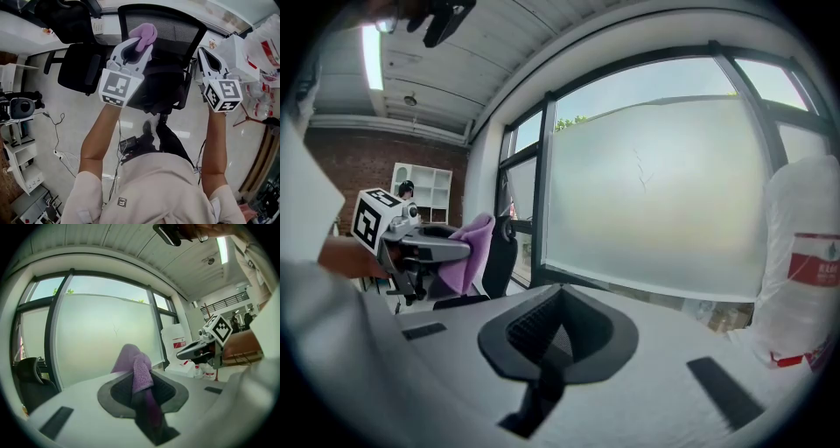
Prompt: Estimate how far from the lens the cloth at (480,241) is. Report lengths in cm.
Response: 17.7

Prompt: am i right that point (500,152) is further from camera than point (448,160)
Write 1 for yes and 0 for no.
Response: 0

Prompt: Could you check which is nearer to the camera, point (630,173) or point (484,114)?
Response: point (630,173)

